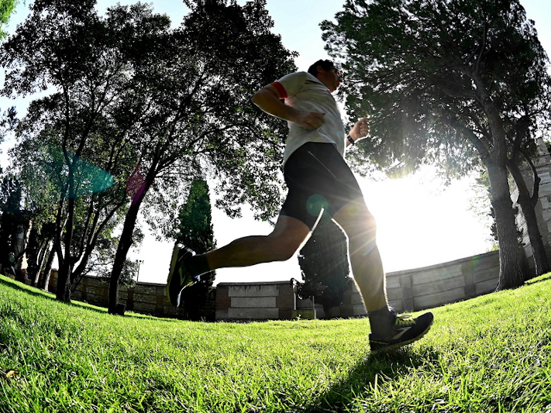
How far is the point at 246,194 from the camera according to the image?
47.5 feet

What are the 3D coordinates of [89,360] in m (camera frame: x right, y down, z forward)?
(-1.00, 0.83, 2.01)

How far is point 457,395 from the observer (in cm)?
128

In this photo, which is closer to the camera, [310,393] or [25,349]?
[310,393]

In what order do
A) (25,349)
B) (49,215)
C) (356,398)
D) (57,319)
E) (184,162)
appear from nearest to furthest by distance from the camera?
(356,398)
(25,349)
(57,319)
(184,162)
(49,215)

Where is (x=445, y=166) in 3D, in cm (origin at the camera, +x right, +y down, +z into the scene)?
(691, -164, 1496)

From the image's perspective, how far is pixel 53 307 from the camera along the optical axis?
5093mm

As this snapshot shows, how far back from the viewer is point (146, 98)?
13.6 metres

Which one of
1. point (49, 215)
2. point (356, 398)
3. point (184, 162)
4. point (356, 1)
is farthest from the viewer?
point (49, 215)

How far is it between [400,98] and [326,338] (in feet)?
37.3

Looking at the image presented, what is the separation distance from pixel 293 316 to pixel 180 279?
1216 cm

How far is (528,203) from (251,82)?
1039 cm

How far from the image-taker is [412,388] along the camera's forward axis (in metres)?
1.42

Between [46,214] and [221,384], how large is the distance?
18988mm

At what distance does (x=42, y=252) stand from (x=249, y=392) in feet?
98.4

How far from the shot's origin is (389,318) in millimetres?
2192

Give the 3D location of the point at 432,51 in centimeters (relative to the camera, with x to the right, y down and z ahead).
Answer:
(520, -512, 1215)

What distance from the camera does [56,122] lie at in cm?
1492

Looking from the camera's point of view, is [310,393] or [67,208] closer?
[310,393]

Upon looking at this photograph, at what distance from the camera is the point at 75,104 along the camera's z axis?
14.5m

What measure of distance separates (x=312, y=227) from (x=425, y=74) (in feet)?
39.7

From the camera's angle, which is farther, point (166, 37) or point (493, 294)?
point (166, 37)

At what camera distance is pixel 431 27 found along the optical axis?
11.8 meters
